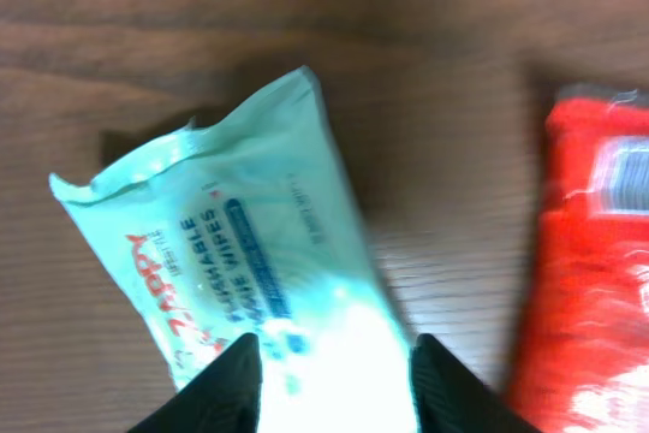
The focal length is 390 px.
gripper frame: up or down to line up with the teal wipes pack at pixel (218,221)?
up

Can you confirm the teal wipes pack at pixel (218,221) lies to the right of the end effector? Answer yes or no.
No.

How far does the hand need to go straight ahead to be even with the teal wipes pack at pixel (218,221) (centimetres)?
2.5

